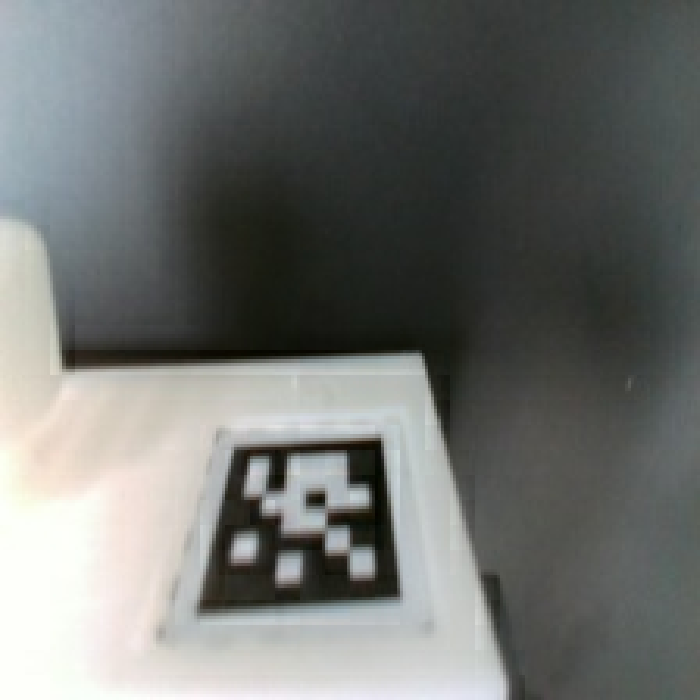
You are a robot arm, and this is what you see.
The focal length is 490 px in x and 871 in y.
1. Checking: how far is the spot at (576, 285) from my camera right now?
9 centimetres
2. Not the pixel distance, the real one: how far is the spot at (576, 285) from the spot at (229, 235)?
6 centimetres
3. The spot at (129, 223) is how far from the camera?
8 centimetres
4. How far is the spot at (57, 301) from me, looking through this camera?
9 centimetres
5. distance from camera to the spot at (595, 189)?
9 centimetres
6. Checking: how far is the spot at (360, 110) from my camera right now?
8 centimetres
